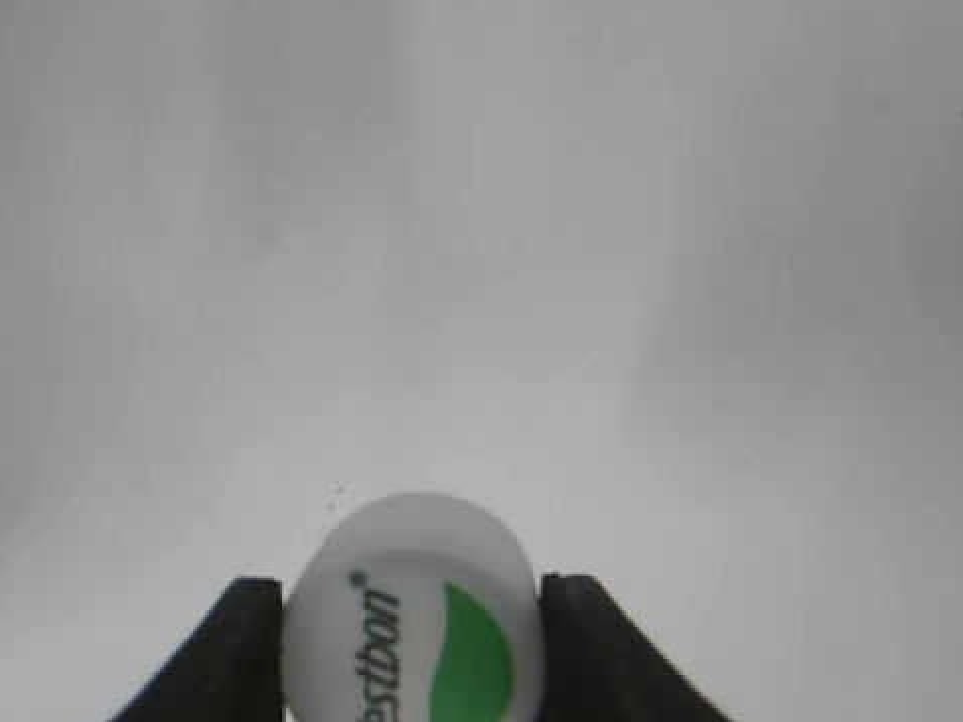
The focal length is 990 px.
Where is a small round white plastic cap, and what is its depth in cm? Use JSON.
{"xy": [412, 662], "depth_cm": 10.8}
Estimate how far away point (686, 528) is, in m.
0.18
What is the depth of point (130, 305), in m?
0.18
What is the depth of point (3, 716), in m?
0.21
